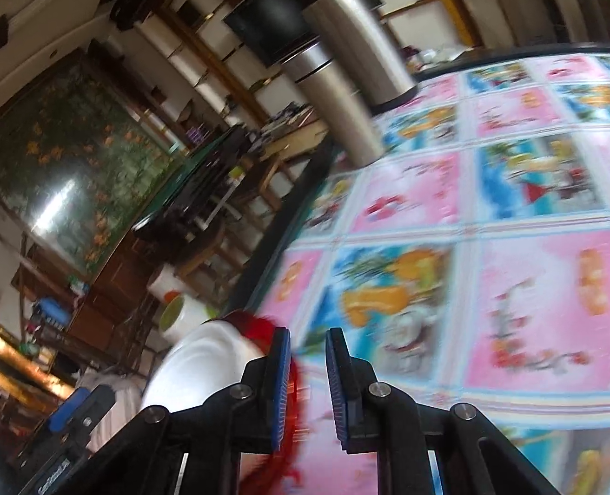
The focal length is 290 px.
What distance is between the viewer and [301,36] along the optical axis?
1.904 m

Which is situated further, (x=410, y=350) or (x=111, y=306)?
(x=111, y=306)

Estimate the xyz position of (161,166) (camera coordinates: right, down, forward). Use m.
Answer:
(-1.641, -0.954, 2.906)

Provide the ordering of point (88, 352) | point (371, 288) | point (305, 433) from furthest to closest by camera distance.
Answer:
point (88, 352) → point (371, 288) → point (305, 433)

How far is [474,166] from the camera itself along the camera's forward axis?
262 millimetres

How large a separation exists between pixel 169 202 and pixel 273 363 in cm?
157.6

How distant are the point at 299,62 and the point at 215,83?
291.5 cm

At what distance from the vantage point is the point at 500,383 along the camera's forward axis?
5.20 inches

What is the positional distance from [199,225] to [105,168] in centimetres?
162.8

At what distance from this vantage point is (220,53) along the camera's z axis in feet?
7.606

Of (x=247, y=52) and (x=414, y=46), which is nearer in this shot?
(x=414, y=46)

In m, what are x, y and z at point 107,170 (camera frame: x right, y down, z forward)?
(-2.066, -0.840, 2.403)

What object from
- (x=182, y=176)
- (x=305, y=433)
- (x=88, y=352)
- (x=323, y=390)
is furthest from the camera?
(x=182, y=176)

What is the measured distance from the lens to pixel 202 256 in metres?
1.420

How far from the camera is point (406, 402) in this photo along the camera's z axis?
2.76 inches

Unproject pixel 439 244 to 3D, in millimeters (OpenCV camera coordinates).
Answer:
(118, -3, 234)

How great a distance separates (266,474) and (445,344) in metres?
0.155

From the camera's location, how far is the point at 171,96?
9.708 feet

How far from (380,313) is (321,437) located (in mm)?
111

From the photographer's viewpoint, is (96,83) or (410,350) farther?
(96,83)

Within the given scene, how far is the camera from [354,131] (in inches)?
14.41

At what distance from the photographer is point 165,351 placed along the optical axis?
182.2 centimetres

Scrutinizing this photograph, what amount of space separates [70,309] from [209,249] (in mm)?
1892
